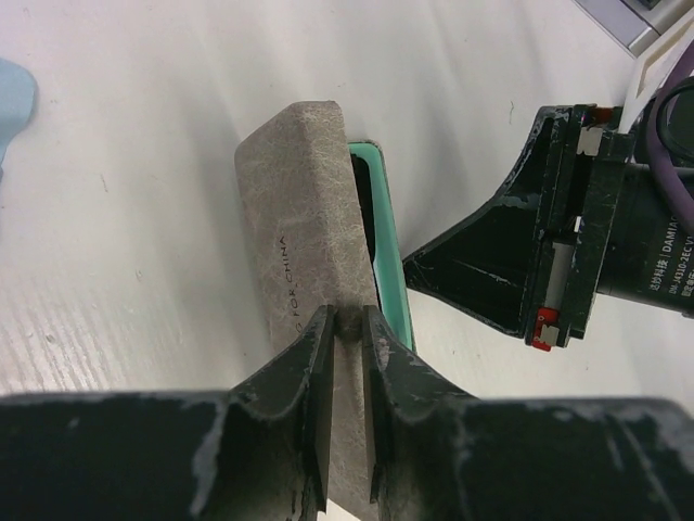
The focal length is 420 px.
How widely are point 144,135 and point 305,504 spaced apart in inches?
7.17

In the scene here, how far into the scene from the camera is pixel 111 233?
18.9cm

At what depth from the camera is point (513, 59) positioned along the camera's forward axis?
0.298 metres

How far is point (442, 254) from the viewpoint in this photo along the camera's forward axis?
0.215 meters

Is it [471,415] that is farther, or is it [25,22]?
[25,22]

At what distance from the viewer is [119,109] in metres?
0.192

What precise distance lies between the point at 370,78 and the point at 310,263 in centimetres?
14.4

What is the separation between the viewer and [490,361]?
0.279m

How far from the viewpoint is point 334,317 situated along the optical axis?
0.450 feet

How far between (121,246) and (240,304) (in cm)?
6.0

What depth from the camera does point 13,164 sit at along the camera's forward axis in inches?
6.87

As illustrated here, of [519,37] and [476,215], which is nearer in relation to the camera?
[476,215]

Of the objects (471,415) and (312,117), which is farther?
(312,117)

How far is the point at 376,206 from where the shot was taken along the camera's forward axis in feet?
0.753

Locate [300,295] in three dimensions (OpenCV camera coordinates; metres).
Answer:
(-0.021, 0.014, 0.166)

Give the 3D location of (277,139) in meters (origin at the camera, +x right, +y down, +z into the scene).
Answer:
(-0.029, -0.045, 0.159)

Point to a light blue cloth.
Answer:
(14, 97)

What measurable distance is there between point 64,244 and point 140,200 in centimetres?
3.6
